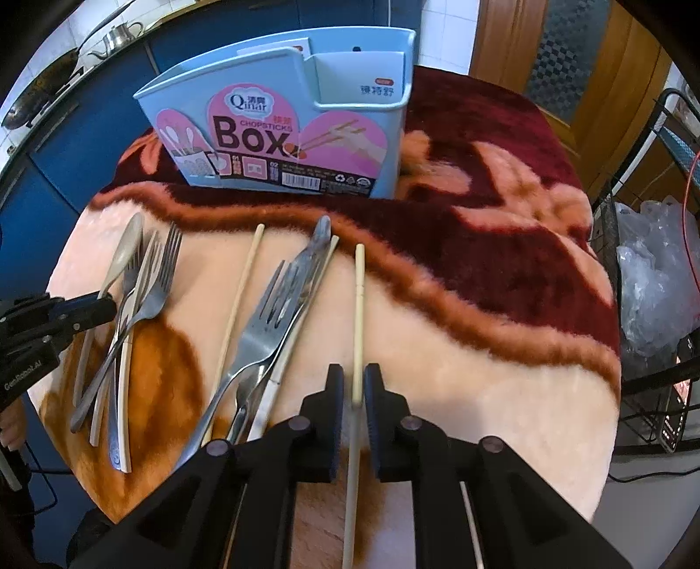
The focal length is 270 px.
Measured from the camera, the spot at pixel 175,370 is 13.0 centimeters away.
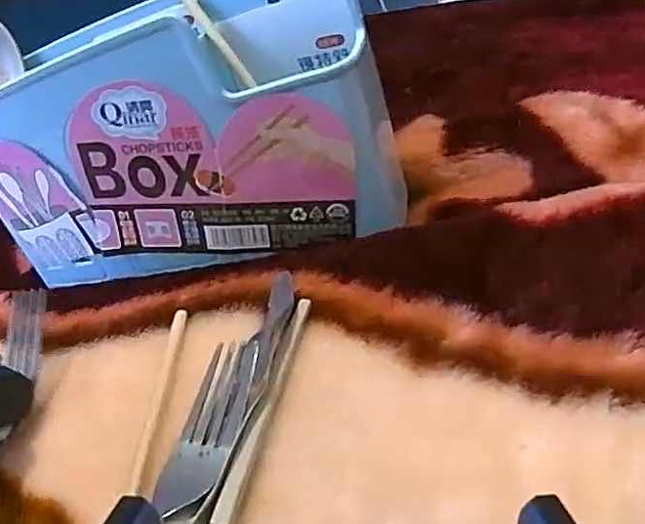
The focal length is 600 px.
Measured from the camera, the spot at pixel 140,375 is 20.4 centimeters away.
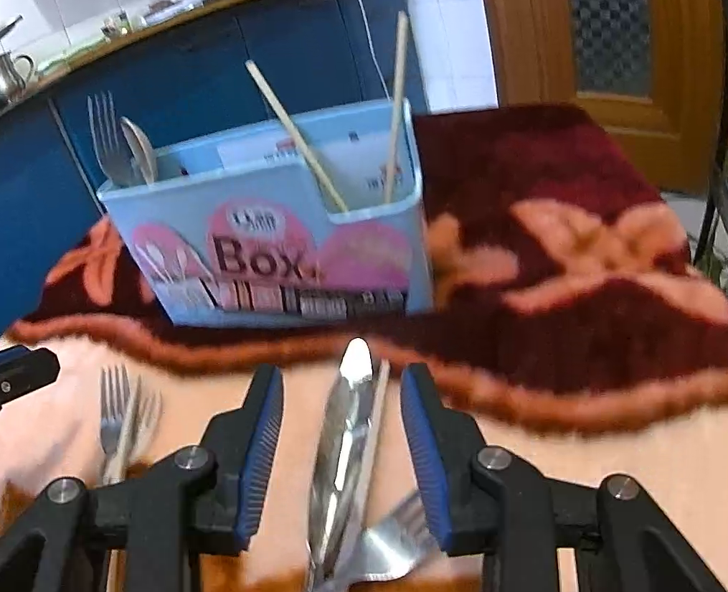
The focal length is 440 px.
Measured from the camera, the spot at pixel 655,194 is 28.1 centimeters away.
